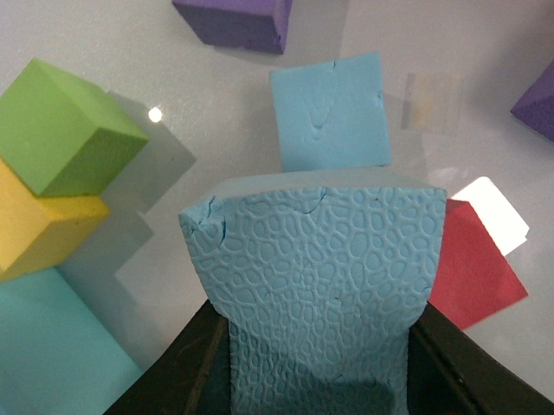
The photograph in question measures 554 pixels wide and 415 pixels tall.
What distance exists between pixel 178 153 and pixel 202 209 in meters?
0.202

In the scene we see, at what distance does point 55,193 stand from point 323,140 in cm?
17.1

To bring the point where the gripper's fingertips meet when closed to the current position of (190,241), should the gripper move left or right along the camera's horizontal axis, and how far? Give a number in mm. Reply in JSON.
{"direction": "left", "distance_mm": 28}

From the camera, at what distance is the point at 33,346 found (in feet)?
0.682

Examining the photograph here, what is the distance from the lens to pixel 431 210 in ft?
0.241

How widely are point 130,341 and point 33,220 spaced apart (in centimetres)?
12.0

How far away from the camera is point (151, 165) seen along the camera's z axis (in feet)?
0.868

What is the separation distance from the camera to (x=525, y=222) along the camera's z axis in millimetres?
231

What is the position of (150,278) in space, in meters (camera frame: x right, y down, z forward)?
(-0.098, 0.052, 0.268)

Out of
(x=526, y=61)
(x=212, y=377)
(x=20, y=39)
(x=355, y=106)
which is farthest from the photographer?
(x=20, y=39)

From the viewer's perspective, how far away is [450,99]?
0.235 m

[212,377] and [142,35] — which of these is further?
[142,35]

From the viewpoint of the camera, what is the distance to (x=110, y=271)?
0.272 metres

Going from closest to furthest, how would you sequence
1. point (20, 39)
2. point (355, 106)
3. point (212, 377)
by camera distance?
point (212, 377)
point (355, 106)
point (20, 39)

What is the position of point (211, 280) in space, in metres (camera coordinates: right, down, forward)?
(-0.014, 0.015, 0.077)

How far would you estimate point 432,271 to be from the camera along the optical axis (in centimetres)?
7.7

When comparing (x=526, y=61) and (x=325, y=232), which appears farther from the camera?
(x=526, y=61)

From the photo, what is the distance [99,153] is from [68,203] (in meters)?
0.043

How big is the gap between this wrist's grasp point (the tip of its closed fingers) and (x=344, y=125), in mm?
106

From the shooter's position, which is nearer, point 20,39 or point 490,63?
point 490,63

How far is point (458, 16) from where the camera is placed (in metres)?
0.232

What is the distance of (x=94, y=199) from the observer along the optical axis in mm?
261

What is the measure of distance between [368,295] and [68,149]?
0.198 metres

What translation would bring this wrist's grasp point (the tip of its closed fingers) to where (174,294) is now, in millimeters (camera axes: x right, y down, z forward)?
(-88, 42, 164)

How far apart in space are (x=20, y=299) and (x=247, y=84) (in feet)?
0.693

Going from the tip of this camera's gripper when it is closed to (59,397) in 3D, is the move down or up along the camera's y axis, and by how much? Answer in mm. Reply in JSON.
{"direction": "down", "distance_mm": 87}

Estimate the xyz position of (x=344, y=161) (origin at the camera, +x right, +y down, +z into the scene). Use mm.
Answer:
(35, -27, 181)
